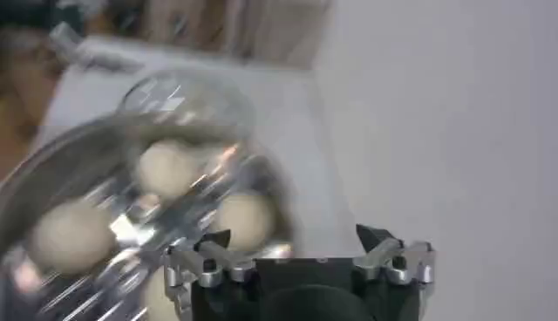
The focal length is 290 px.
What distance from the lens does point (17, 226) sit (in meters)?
0.311

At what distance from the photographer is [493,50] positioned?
302 mm

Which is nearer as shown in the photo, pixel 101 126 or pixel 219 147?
pixel 101 126

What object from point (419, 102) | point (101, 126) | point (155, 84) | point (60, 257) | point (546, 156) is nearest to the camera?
point (546, 156)

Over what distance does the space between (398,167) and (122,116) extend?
1.285ft

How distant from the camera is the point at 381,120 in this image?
46.9 centimetres

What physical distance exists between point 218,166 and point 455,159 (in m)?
0.306

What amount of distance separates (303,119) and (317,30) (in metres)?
0.218

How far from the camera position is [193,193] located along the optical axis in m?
0.391

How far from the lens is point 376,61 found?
485 millimetres

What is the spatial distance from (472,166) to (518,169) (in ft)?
0.156

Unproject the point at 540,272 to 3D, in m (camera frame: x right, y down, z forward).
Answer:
(0.241, 0.100, 0.261)

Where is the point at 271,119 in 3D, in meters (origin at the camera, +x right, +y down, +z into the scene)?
(-0.026, -0.121, 0.774)

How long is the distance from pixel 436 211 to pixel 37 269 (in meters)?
0.472

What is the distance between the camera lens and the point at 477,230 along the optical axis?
1.038 feet

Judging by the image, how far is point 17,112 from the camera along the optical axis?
145.3cm

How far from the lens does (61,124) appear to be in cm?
58.5

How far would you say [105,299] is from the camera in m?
0.306

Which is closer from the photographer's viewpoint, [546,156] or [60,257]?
[546,156]

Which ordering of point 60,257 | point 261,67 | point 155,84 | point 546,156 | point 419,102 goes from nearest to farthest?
1. point 546,156
2. point 60,257
3. point 419,102
4. point 155,84
5. point 261,67

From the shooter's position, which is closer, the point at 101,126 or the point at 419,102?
the point at 101,126

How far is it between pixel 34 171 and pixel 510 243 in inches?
19.82

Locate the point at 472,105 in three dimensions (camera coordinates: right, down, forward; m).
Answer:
(0.220, -0.067, 0.324)
